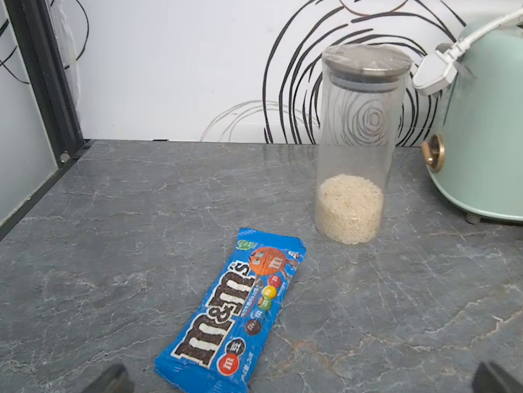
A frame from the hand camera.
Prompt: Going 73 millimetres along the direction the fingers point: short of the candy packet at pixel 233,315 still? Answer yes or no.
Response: yes

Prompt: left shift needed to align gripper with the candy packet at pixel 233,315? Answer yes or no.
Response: yes

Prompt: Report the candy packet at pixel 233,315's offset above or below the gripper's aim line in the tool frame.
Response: 114 millimetres down

